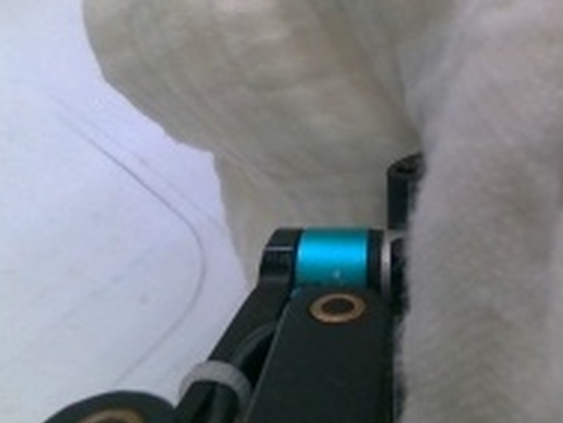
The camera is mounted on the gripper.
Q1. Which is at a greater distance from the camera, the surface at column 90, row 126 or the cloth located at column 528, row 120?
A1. The surface at column 90, row 126 is the more distant one.

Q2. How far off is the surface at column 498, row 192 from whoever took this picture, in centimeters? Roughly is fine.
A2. The surface at column 498, row 192 sits about 6 cm away.

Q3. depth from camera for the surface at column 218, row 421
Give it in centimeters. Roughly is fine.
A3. About 7 cm from the camera.

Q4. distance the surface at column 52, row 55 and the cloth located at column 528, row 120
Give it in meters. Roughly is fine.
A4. That's roughly 0.23 m.

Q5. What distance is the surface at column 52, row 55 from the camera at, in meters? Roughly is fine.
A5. Approximately 0.26 m.

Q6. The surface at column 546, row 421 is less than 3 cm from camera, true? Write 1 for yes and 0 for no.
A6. 0

